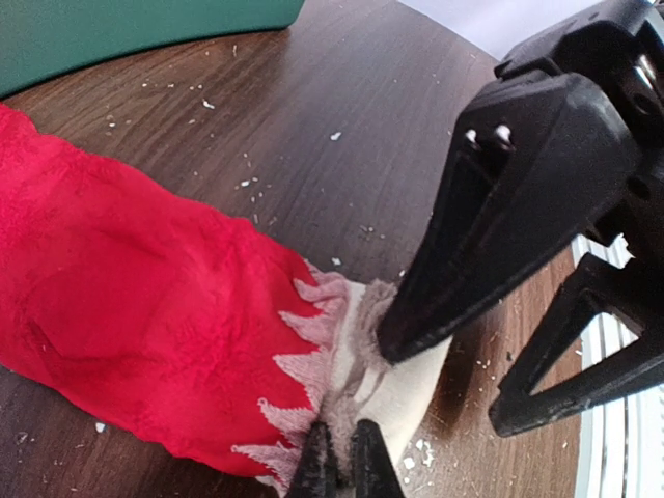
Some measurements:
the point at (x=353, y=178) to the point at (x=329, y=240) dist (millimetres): 39
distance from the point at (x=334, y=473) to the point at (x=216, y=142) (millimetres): 137
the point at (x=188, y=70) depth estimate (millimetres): 162
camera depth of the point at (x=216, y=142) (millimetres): 144
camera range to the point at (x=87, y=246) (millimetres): 87
